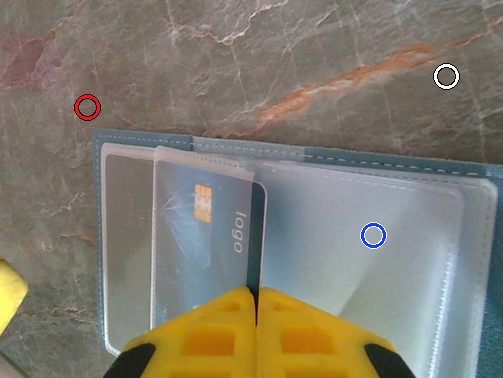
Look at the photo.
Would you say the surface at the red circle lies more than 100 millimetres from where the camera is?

Yep

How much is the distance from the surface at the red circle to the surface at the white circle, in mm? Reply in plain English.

Around 148 millimetres, point to point.

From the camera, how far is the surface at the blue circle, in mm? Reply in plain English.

Its depth is about 89 millimetres.

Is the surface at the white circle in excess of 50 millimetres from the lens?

Yep

